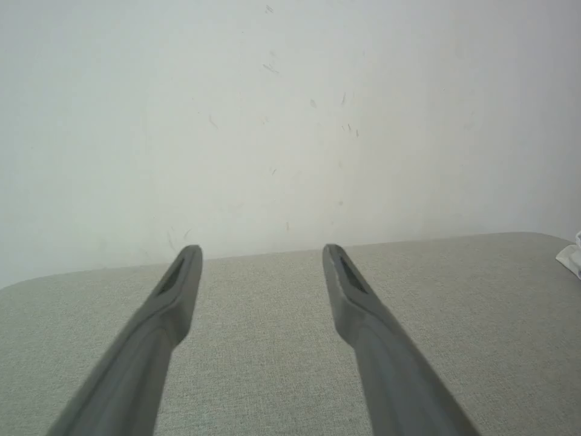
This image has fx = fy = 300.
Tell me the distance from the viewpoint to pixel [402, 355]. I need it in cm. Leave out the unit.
6.4
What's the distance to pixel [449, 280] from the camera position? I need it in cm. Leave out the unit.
41.7
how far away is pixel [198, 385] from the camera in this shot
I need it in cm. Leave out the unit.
26.5
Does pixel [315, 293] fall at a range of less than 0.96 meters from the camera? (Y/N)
Y
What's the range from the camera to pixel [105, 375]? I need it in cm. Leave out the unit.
5.5
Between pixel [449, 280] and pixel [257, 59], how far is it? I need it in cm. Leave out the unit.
48.2
